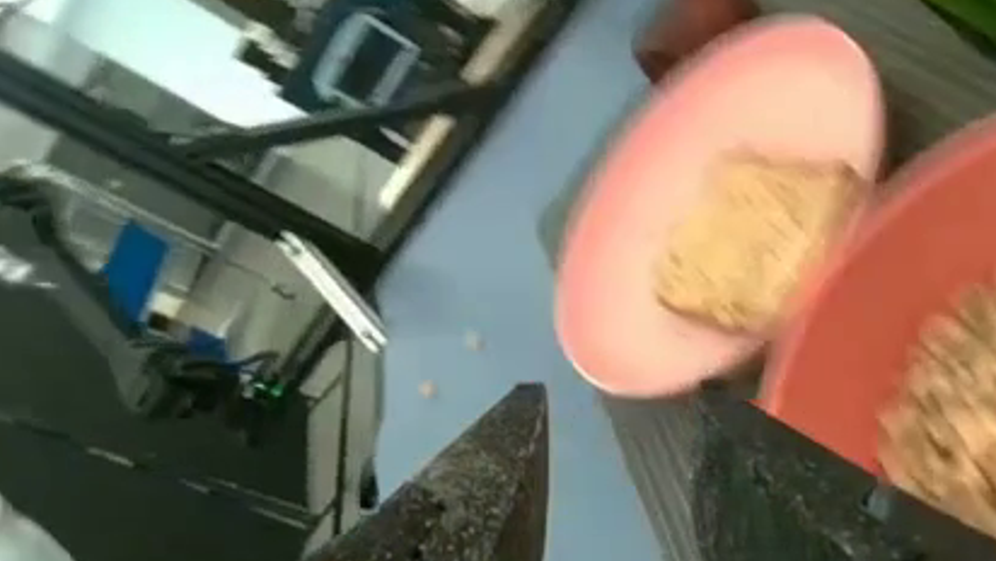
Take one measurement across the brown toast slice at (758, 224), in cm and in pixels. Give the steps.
Actual size ≈ 8.1 cm
Edges: (699, 318), (797, 163)
Size in the image = √((797 - 699)² + (318 - 163)²) = 183 px
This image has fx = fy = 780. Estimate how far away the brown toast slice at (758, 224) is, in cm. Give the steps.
Depth = focal length · actual size / size in the image = 780 · 8.1 / 183 = 34.5 cm
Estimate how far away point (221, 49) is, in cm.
475.2
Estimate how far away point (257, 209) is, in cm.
74.1
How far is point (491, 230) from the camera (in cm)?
62.5
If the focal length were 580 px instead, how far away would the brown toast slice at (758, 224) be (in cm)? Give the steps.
Depth = focal length · actual size / size in the image = 580 · 8.1 / 183 = 25.7 cm
